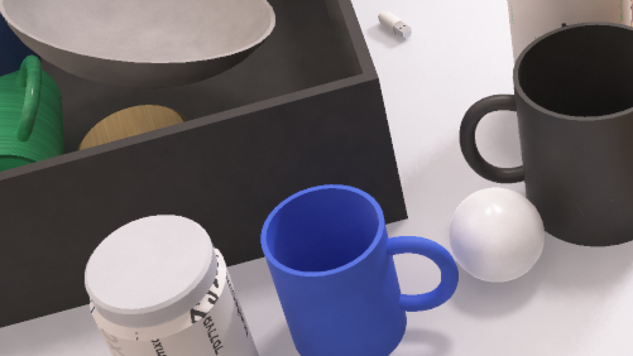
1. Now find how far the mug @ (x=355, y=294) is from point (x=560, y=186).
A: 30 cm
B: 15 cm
B
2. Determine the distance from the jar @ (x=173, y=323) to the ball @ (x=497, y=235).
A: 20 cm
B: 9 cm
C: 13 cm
A
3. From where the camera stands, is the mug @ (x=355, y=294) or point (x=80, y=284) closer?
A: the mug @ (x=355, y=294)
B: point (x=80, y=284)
A
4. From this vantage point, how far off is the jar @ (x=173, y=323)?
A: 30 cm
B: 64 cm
B
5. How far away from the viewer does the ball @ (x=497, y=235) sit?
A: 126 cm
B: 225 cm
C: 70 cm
C
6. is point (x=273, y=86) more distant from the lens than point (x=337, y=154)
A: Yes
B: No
A
